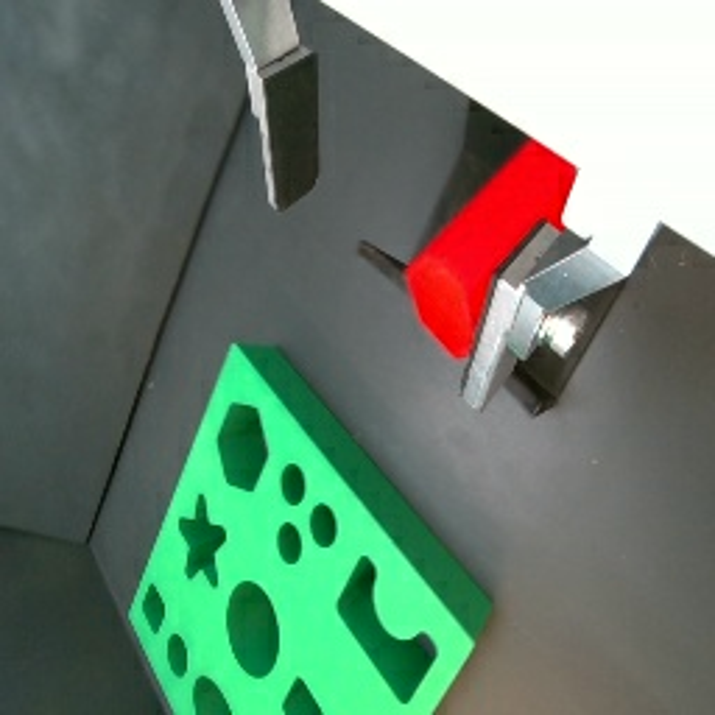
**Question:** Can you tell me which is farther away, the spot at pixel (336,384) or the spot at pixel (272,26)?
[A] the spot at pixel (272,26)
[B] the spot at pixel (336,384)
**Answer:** B

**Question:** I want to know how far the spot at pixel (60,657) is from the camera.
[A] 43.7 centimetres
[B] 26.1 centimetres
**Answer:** A

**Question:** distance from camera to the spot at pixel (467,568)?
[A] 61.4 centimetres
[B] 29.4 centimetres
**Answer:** B

